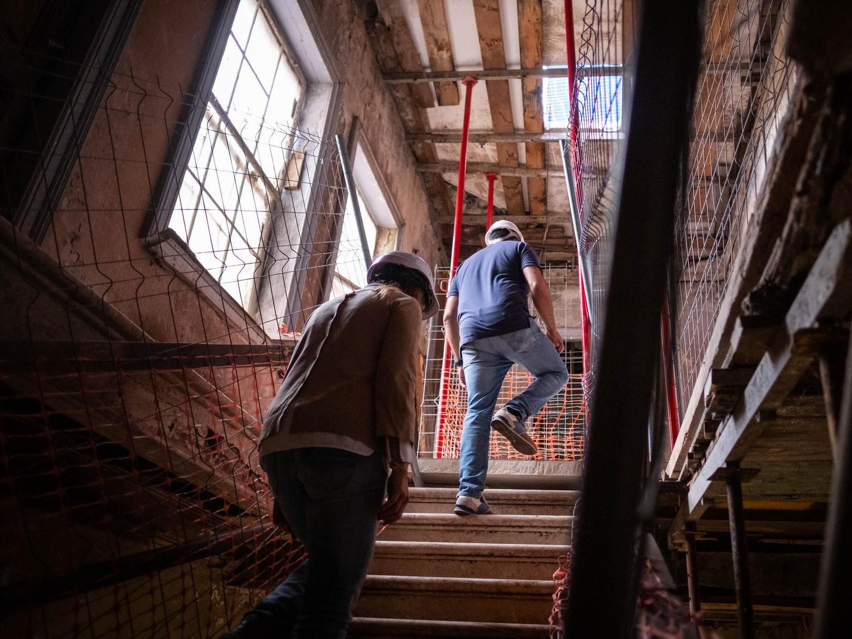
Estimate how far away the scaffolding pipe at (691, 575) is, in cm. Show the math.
Opposite edges: (688, 521), (695, 615)
True span ≈ 37.4 cm
Span in pixels = √((695 − 688)² + (615 − 521)²) = 94 px
Focal length ≈ 720 px
Depth = focal length × true span / span in pixels = 720 × 37.4 / 94 = 286.5 cm
